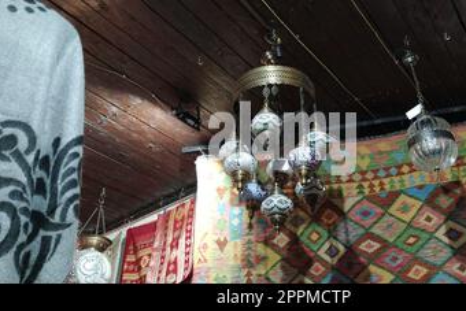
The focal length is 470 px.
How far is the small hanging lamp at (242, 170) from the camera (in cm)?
303.5
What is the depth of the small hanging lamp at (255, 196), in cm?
345.5
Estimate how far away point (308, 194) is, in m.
3.769
